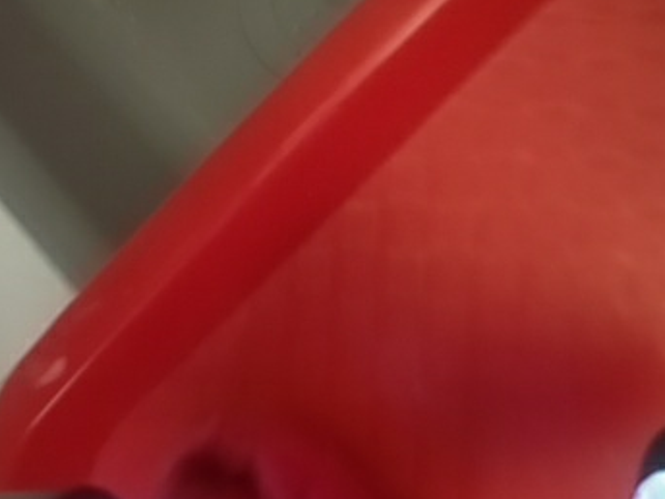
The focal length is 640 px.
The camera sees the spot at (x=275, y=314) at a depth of 12.3 cm.
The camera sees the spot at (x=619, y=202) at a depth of 11.0 cm.
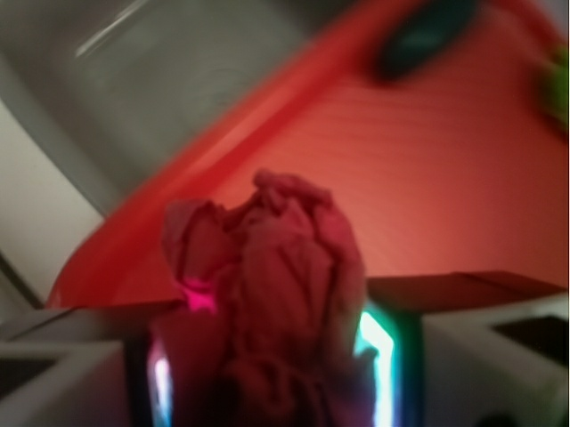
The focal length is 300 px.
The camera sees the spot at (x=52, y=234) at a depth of 11.7 cm.
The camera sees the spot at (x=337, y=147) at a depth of 13.0 cm.
